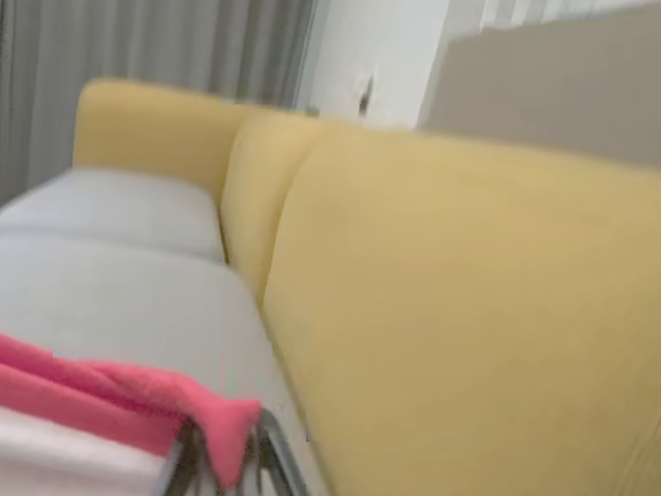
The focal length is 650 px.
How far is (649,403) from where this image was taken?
14.30 inches

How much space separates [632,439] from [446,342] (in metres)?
0.188

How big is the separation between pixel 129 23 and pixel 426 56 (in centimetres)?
195.6

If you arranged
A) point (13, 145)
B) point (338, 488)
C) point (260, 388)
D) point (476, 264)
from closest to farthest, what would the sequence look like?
point (476, 264) < point (338, 488) < point (260, 388) < point (13, 145)

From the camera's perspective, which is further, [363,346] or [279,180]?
[279,180]

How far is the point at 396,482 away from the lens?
0.543 meters

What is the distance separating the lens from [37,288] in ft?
2.908

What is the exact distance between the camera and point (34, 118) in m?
3.093

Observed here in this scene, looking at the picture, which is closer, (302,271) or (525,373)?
(525,373)

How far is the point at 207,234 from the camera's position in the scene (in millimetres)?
1688

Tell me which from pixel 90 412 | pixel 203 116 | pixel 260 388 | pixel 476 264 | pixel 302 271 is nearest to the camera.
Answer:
pixel 90 412

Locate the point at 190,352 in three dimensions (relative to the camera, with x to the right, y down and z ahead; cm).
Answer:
(-17.3, 12.8, 79.4)

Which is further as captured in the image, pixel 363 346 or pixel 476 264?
pixel 363 346

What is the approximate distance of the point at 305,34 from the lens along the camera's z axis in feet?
10.860

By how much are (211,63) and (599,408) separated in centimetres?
310.3

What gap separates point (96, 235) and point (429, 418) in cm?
103.8

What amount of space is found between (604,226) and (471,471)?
17.9 cm

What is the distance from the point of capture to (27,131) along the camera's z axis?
3.094 meters

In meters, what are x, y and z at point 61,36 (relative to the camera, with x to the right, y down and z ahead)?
(-1.233, -0.969, 3.063)

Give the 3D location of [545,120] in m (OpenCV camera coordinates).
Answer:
(0.324, -0.188, 1.127)

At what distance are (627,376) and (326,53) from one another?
2563mm

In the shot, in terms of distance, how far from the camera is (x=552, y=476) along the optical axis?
0.386 metres

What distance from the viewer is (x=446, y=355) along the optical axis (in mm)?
529
